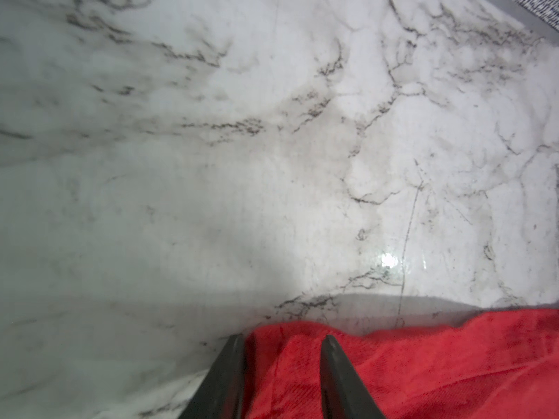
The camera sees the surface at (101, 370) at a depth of 3.2 in.
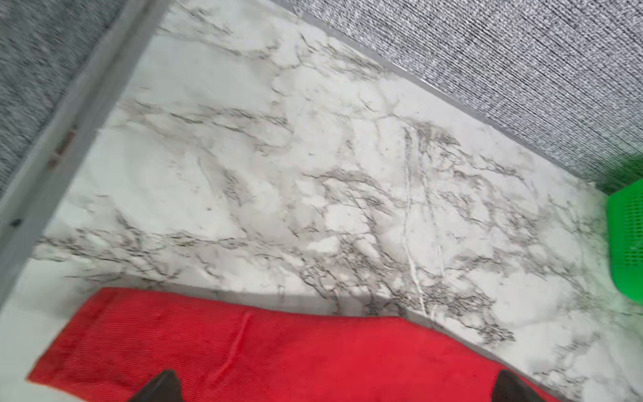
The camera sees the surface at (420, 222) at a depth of 16.7 in.
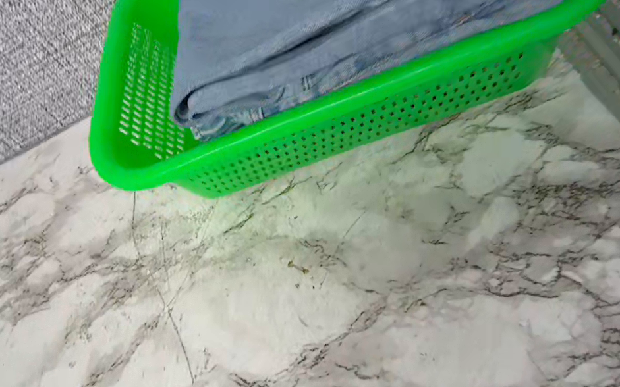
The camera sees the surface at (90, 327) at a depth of 15.4 in.
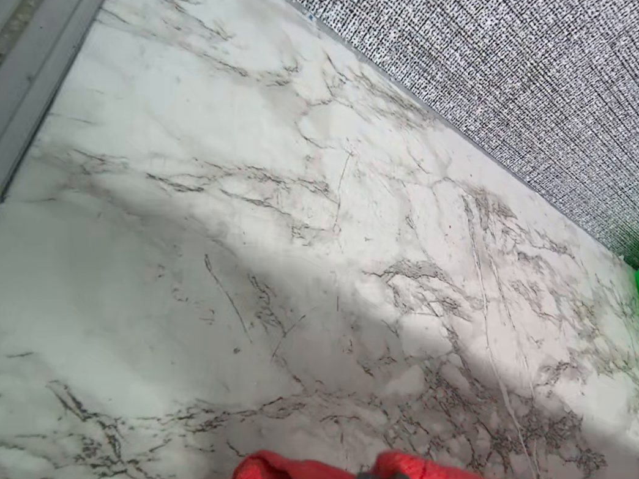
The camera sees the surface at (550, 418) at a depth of 14.7 in.
